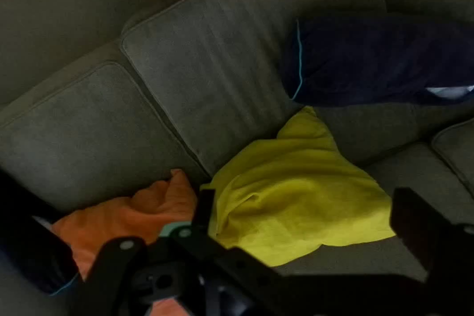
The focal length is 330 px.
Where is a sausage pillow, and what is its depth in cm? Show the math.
Position in the image: (385, 62)
Edges: (382, 103), (387, 13)
Size in the image = sqrt((387 - 382)**2 + (103 - 13)**2) = 90 px
Real size ~ 17.6 cm
Distance = focal length * real size / size in the image = 330 * 17.6 / 90 = 64.5 cm
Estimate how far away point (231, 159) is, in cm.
87.7
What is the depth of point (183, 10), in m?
0.71
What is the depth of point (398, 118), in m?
0.83
